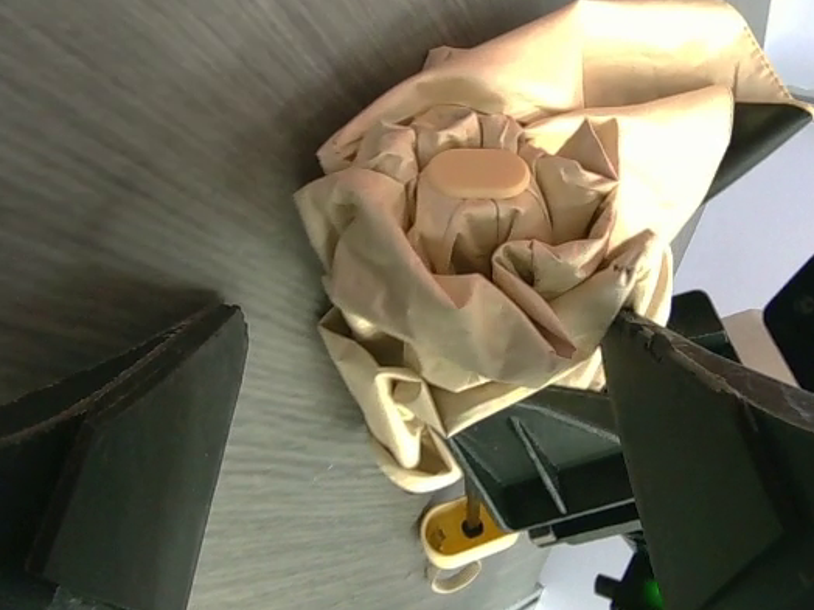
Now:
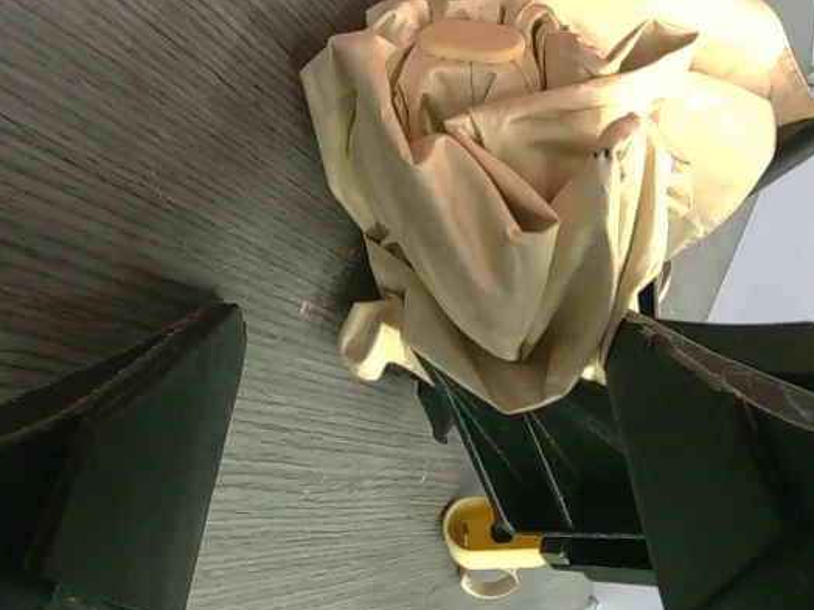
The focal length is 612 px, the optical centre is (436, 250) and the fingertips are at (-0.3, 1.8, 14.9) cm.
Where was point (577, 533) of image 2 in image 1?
[565, 517]
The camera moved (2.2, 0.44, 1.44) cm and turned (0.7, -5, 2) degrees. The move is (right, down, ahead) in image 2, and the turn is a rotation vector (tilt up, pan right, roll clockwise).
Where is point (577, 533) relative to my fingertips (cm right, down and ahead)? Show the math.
In image 1: (565, 517)
Lens distortion: small
Corrected for the turn = (565, 517) rotated by (-0.7, 5, -2) degrees = (633, 527)
Parallax in x = 633 - 577 = 56 px
Pixels from centre = 633 - 436 = 197 px
Depth = (focal length * move right - pixels from centre * move ahead) / parallax = (612 * 2.2 - 197 * 1.44) / 56 = (1346.4 - 283.68) / 56 = 1062.72 / 56 = 19.0 cm
Right of the camera = (x - centre x) * depth / focal length = (577 - 436) * 19.0 / 612 = 4.4 cm
Down from the camera = (y - centre y) * depth / focal length = (533 - 250) * 19.0 / 612 = 8.8 cm
Offset = (right, down, depth) - fingertips = (4.4, 8.8, 19.0) - (-0.3, 1.8, 14.9) = (4.7, 7.0, 4.1) cm
Would the fingertips close on that exact spot? no
